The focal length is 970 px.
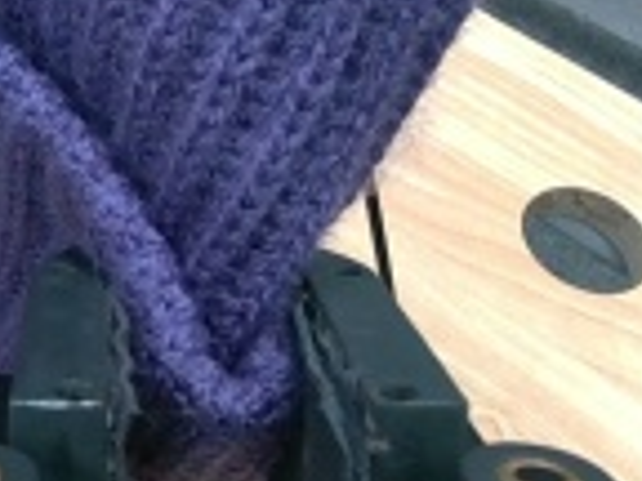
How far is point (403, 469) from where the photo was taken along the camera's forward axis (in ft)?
0.251

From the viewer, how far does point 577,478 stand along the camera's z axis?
0.239ft

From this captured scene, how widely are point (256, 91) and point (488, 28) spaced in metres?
0.386

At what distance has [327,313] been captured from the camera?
0.091 meters

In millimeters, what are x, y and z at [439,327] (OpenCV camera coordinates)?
(39, 30, 353)

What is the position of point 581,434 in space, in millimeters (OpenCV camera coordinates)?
(83, 64, 340)

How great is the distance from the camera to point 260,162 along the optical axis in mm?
84

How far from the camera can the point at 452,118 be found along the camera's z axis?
415mm

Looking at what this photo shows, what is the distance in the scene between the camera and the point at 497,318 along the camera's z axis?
36.1cm

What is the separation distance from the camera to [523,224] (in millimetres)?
391

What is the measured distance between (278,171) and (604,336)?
0.990 feet

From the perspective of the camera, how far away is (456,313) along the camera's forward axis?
35.8 centimetres

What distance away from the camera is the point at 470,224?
0.384 m

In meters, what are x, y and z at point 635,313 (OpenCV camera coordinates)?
(0.109, 0.027, 0.376)
